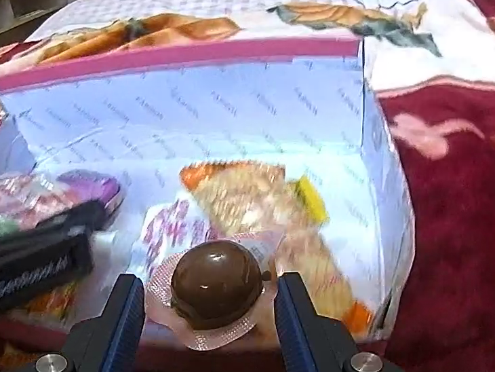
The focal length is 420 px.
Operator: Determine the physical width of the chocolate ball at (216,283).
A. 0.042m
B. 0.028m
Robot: B.
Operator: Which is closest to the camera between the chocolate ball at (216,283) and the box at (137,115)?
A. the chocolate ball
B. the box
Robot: A.
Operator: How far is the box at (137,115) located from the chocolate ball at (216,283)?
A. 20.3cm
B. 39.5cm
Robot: A.
